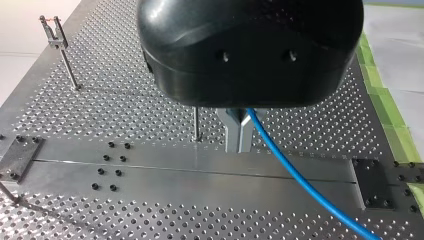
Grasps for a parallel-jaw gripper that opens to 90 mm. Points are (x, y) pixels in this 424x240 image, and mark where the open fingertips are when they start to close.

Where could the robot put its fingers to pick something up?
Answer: [[36, 28], [72, 35]]

